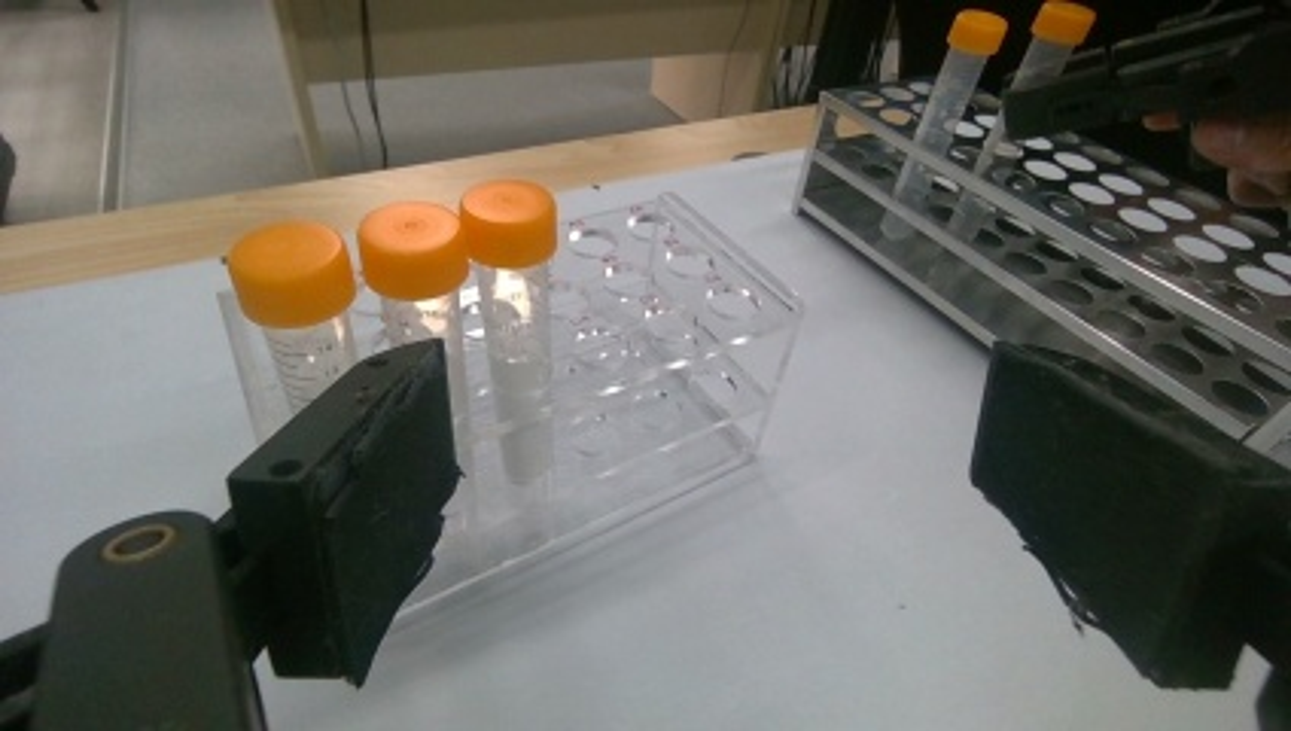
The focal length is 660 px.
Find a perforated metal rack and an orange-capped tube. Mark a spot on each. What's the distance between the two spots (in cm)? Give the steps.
Perforated metal rack: pixel (1112, 266), depth: about 25.0 cm
Orange-capped tube: pixel (287, 260), depth: about 12.0 cm
Gap across the image: about 24.4 cm
Depth gap = 25.0 - 12.0 = 13.0 cm
Straight-line distance = sqrt(gap across the image^2 + depth gap^2) = sqrt(24.4^2 + 13.0^2) = 27.6 cm
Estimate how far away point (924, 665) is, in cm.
20.0
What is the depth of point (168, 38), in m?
2.386
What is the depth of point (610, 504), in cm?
23.3
